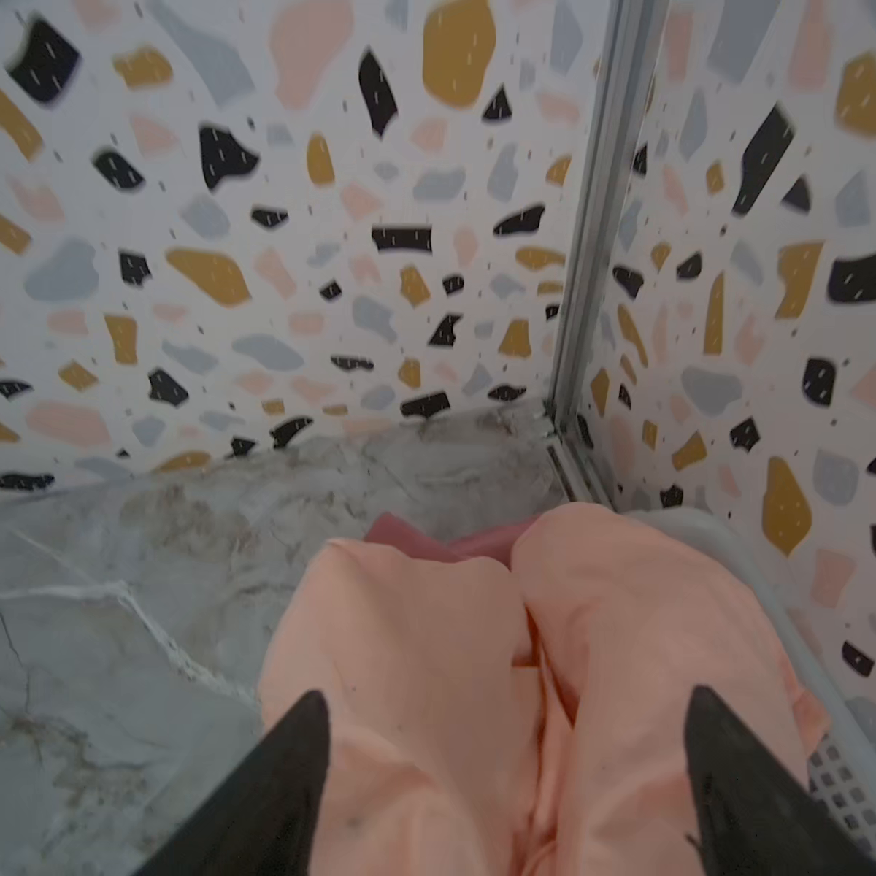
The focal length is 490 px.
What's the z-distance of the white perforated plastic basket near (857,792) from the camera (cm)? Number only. 29.3
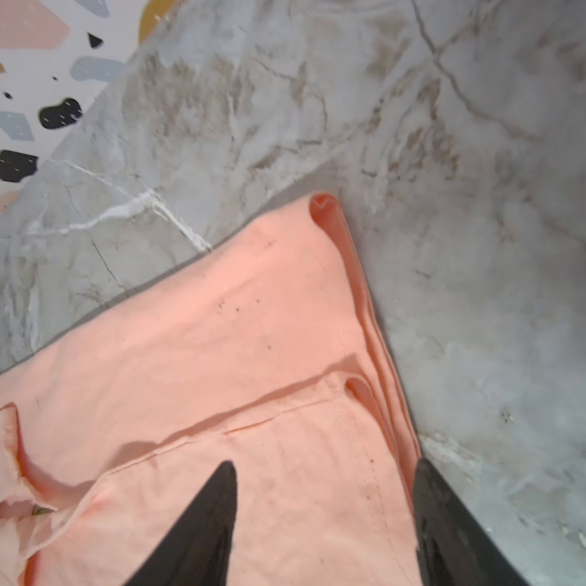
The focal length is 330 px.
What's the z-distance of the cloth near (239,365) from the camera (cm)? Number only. 20.5
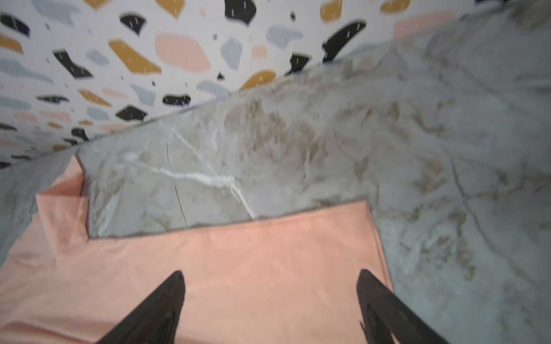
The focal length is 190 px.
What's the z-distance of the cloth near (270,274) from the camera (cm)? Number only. 18.4
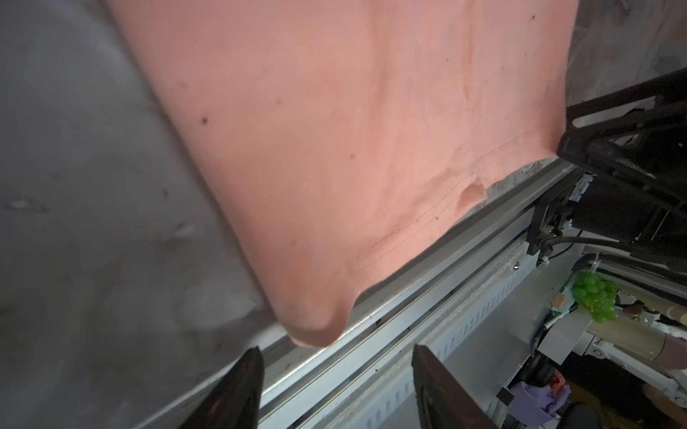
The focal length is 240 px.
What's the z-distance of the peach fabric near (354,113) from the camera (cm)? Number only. 8.2
